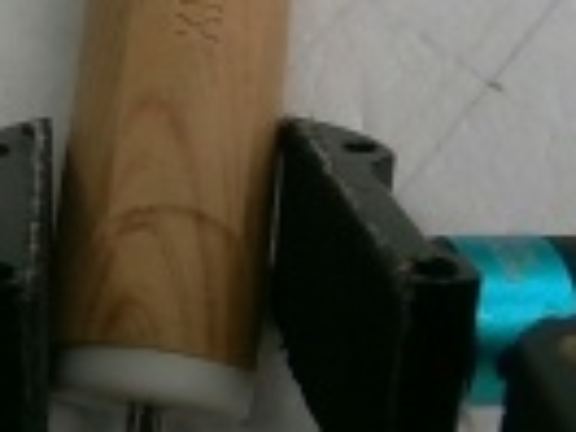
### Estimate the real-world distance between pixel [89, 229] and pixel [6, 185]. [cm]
roughly 1.1 centimetres

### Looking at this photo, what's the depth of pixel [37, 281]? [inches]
roughly 2.7 inches

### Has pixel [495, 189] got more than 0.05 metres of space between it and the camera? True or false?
true

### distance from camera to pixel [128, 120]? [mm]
roughly 90 millimetres

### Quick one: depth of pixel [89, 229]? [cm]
roughly 8.7 centimetres

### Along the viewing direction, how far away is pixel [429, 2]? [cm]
roughly 12.4 centimetres

